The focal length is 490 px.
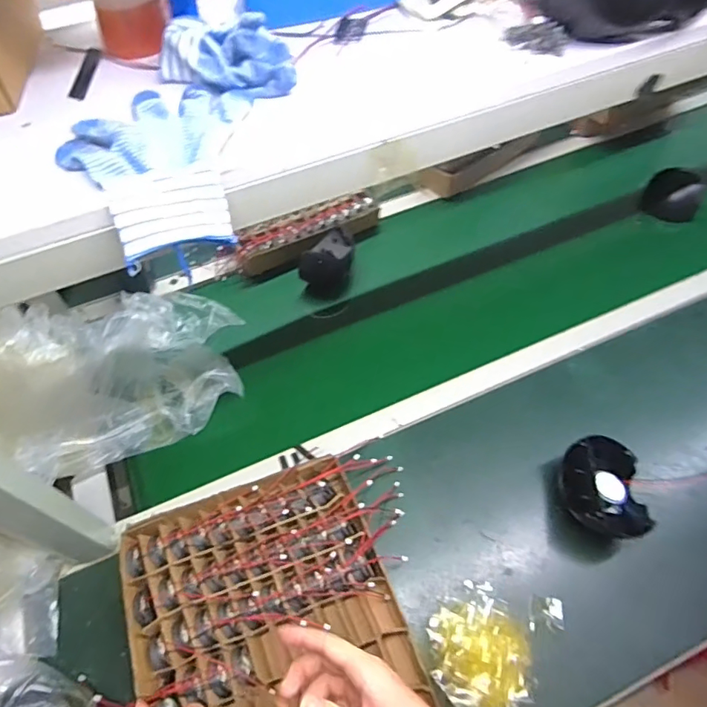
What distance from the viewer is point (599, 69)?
44.8 centimetres

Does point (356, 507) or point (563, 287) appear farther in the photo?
point (563, 287)

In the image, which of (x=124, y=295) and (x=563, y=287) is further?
(x=563, y=287)

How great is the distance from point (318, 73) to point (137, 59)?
188 millimetres

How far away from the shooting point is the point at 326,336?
941 millimetres

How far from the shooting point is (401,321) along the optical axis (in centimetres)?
95.6

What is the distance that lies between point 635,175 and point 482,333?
73.8cm

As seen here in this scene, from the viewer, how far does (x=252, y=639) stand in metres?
0.581

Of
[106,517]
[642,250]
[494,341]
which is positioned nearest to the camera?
[106,517]

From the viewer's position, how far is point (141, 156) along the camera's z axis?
334mm

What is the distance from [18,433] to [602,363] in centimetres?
93.5

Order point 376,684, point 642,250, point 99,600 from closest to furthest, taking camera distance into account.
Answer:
point 376,684 → point 99,600 → point 642,250

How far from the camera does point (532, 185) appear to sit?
1.207 metres

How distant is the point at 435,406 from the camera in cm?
81.1

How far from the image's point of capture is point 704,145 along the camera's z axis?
1.385 meters

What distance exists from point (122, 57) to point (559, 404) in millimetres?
782

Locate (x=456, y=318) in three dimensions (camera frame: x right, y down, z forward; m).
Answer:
(0.188, -0.068, 0.944)

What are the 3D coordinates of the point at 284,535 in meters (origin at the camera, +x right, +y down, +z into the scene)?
(-0.095, 0.240, 0.644)

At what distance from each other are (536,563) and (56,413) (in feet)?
2.436

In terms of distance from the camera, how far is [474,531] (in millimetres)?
720

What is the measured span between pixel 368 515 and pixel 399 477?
10.3 cm

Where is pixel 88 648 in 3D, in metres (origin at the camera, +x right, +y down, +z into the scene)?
(-0.346, 0.382, 0.610)

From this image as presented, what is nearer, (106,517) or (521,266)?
(106,517)
